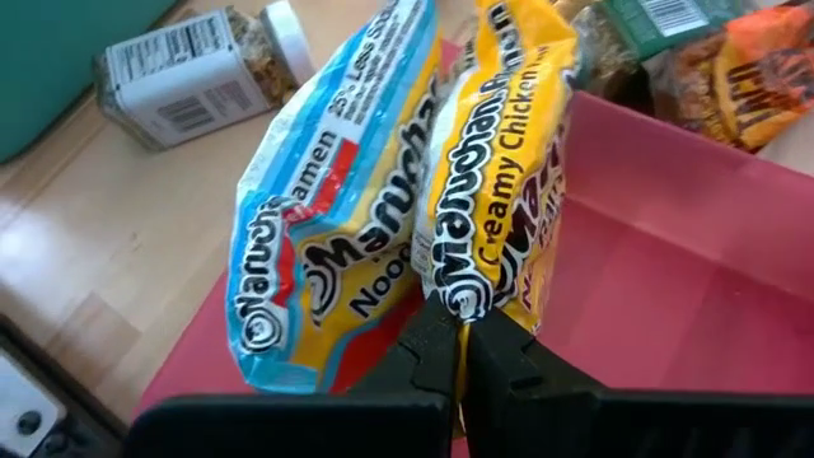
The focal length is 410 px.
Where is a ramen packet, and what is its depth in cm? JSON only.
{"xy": [492, 183], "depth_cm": 9.6}
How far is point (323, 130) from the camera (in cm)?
11.7
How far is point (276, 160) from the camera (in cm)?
11.7
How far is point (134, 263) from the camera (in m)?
0.220
